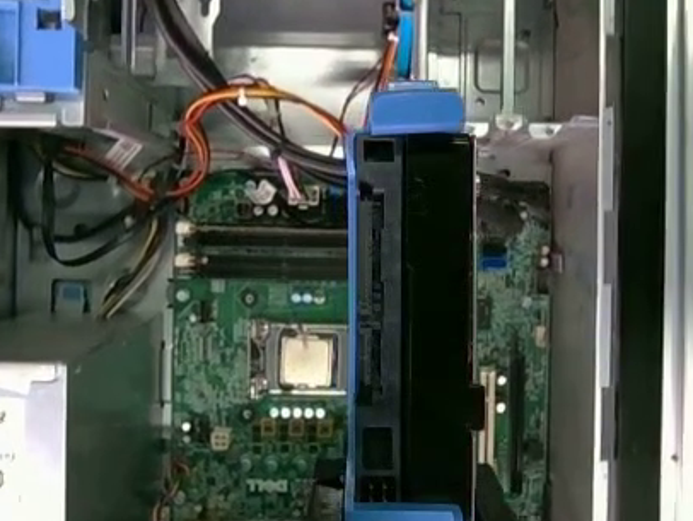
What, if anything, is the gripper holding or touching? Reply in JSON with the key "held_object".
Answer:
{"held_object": "a black rectangular part in a blue plastic frame"}
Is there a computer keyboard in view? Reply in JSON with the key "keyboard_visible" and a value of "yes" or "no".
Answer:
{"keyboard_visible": "no"}
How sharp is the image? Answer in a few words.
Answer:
Slightly soft, low detail
Point (470, 463) closer than the motherboard @ (265, 354)? Return a boolean.
Answer:
true
